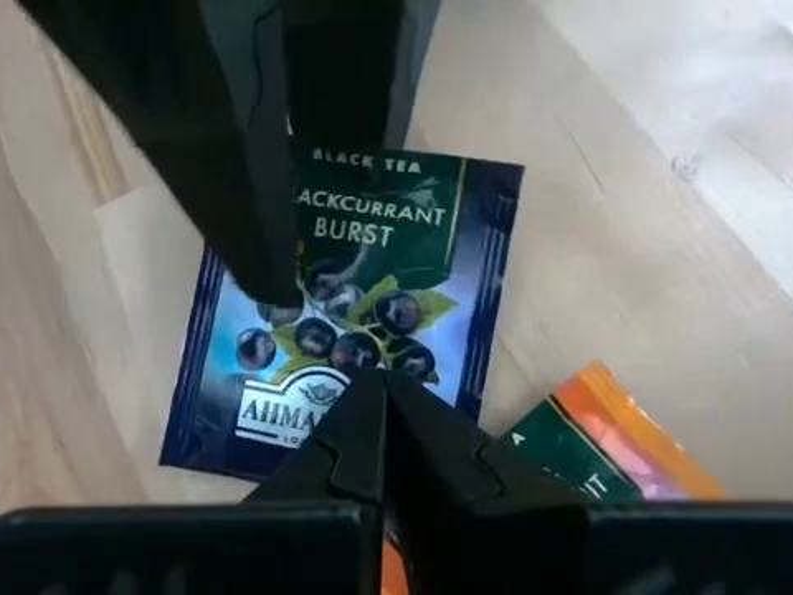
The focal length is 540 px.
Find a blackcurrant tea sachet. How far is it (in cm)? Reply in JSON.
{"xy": [407, 214], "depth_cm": 12.3}
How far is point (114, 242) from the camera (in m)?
0.141
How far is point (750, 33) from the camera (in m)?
0.130
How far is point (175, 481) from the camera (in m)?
0.118
